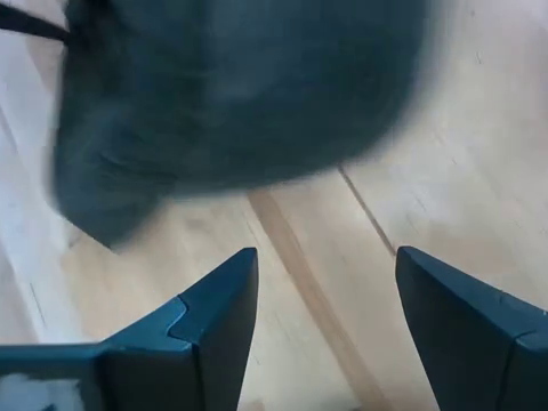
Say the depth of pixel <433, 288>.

Close to 80 millimetres.

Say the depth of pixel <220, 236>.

Close to 180 millimetres.

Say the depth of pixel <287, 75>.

Close to 160 millimetres.

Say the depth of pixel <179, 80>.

Close to 183 millimetres.

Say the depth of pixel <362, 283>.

Close to 148 millimetres.

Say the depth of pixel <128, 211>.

Close to 203 millimetres.

